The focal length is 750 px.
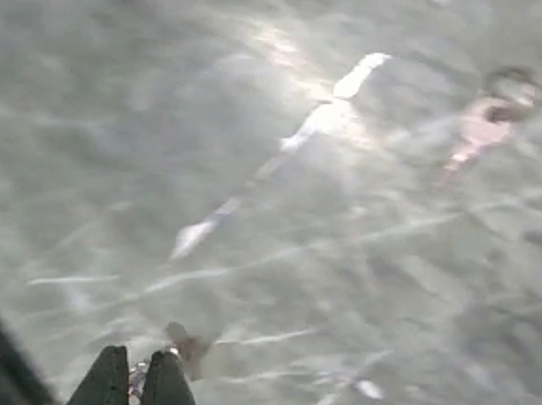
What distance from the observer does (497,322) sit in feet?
0.817

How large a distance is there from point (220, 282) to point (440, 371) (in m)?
0.087

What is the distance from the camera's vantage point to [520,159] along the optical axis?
23.8cm

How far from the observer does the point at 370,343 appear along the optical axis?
268mm

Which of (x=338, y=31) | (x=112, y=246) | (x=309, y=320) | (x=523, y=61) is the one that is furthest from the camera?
(x=112, y=246)

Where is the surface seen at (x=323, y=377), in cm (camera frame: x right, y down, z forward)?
(1.9, 6.5, 27.8)

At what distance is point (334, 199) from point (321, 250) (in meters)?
0.019

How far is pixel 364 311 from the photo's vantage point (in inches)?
10.51

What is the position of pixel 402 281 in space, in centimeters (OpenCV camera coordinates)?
(4.4, 2.7, 26.0)

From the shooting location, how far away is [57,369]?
33.4 cm

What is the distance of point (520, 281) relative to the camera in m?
0.244

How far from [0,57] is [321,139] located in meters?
0.148

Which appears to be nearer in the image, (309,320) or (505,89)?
(505,89)

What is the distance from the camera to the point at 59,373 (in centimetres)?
33.4

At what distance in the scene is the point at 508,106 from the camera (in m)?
0.237

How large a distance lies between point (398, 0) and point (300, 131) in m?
0.052

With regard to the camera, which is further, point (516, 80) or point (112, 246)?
point (112, 246)

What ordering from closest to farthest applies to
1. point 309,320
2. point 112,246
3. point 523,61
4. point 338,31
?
point 523,61
point 338,31
point 309,320
point 112,246

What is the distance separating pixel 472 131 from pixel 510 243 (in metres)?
0.037

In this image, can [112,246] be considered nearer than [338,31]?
No

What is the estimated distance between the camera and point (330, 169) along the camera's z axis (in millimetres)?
263

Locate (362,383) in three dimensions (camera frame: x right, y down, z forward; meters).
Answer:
(0.033, 0.066, 0.272)

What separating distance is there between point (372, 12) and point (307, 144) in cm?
4.7
